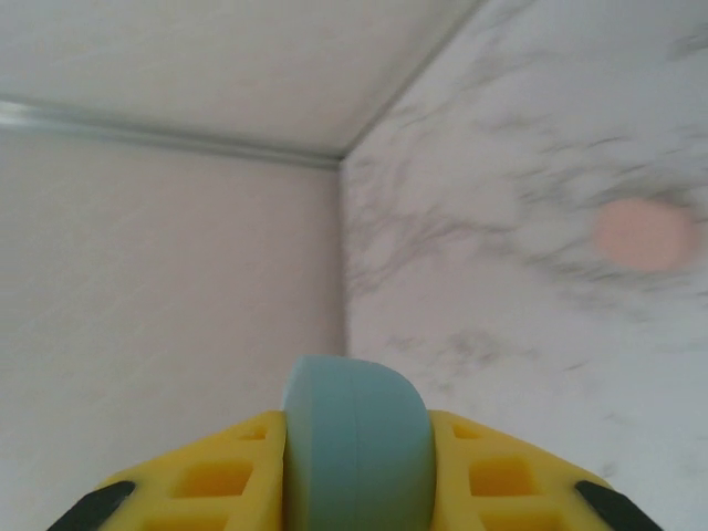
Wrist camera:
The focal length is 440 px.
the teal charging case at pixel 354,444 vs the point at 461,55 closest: the teal charging case at pixel 354,444
